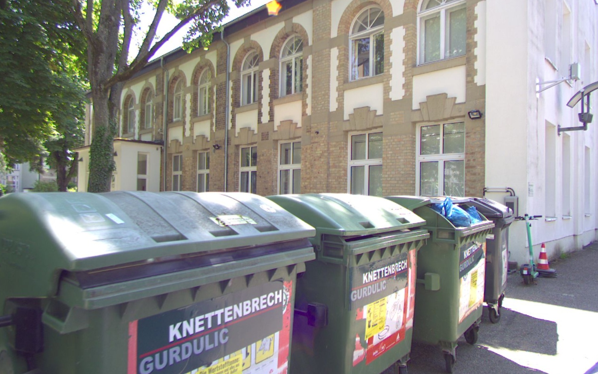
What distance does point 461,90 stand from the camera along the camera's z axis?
9.74 m

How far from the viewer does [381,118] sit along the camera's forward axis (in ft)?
35.7

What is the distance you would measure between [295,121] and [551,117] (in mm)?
6747

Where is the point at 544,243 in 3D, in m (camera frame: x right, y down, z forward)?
(5.53, 1.24, 9.52)

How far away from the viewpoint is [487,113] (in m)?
9.11

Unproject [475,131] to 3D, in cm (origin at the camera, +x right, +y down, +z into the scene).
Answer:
(396, -121, 936)

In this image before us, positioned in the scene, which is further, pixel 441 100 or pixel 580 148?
pixel 580 148

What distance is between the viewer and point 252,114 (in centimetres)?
1446

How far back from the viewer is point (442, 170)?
10.1 m

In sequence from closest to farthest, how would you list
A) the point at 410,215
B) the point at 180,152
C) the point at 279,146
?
the point at 410,215, the point at 279,146, the point at 180,152

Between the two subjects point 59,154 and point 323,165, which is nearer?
point 323,165

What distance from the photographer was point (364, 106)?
11.2 metres

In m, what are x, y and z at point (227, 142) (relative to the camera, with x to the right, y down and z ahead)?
(-2.80, -1.66, 15.23)

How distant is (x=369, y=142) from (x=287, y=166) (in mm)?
3092

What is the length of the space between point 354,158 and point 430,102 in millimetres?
2906

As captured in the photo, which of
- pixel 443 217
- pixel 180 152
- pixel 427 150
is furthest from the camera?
pixel 180 152

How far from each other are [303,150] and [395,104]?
3.28m

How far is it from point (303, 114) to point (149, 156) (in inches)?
357

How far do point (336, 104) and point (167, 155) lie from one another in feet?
32.0

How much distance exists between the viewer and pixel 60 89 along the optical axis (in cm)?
1244

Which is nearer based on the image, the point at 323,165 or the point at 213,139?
the point at 323,165

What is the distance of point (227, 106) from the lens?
50.0 feet

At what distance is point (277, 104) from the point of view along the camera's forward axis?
44.6ft
